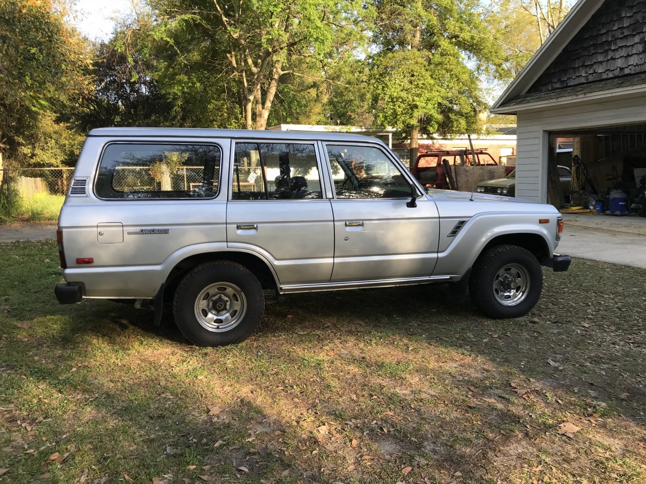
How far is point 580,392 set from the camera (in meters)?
3.83

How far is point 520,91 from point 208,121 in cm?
1758

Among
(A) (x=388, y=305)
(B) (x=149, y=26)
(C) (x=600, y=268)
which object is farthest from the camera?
(B) (x=149, y=26)

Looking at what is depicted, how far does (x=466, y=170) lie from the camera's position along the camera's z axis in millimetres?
19047

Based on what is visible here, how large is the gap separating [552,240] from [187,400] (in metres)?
4.04

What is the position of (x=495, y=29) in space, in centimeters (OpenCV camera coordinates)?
(962, -1184, 2894)

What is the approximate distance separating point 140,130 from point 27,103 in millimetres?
12832

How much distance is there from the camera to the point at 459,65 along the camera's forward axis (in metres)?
26.1

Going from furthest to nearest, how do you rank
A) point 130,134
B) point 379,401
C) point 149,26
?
point 149,26
point 130,134
point 379,401

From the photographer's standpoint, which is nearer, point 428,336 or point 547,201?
point 428,336

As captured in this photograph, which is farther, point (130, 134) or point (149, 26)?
point (149, 26)

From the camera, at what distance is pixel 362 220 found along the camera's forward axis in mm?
4871

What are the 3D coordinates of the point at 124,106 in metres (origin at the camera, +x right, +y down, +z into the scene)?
(-11.90, -8.15, 31.14)

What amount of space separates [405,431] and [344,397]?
1.94 ft

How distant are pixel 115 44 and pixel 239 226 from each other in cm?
1681

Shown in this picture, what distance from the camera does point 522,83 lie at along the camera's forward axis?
47.3 feet

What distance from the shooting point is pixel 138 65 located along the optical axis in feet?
95.1

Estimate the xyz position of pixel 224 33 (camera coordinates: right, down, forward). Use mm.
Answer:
(-3856, -8187, 20375)

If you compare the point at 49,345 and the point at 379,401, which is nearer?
the point at 379,401

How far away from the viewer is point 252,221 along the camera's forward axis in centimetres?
457

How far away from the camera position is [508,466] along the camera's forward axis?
2.94 metres

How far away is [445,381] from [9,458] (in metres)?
2.95

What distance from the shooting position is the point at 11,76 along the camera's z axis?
947 cm
